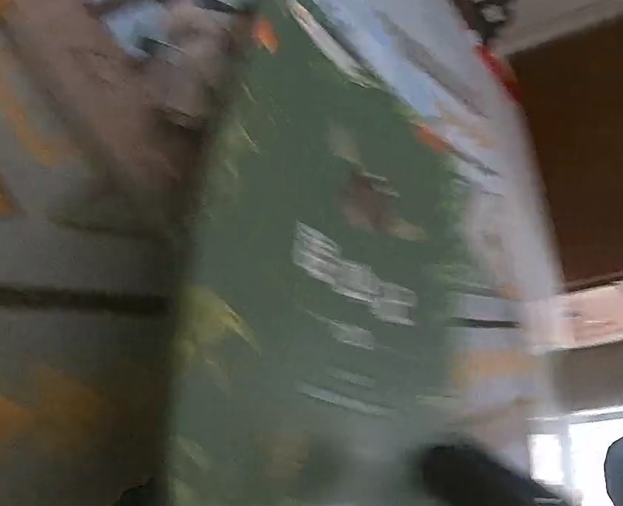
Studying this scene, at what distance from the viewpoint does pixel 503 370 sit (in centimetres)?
28.4

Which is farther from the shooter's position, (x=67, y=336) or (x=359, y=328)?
(x=359, y=328)

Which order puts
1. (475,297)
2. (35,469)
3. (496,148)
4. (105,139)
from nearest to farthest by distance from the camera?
(35,469) → (105,139) → (475,297) → (496,148)

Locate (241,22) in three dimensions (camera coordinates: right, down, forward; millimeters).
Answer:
(-33, -95, 171)

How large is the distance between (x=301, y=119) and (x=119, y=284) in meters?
0.09

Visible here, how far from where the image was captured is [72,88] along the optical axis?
12.1 centimetres

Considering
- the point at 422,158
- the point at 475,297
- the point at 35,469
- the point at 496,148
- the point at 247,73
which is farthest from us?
the point at 496,148

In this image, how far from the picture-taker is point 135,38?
0.13m

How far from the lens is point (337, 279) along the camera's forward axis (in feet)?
0.53

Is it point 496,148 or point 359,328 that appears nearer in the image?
point 359,328

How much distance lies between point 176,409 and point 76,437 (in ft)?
0.10

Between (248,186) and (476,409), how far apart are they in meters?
0.19

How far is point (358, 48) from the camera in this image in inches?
9.21

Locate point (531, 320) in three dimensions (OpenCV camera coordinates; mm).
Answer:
(185, 56, 350)

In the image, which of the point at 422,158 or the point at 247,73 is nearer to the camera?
the point at 247,73

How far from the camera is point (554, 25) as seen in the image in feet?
1.72

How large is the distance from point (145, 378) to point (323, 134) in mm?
112

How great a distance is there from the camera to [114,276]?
12.1 cm

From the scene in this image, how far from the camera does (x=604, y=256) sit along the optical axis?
0.44m

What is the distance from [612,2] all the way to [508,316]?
0.49m

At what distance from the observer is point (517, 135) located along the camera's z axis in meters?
0.47

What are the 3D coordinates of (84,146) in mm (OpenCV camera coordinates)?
(-69, -32, 122)
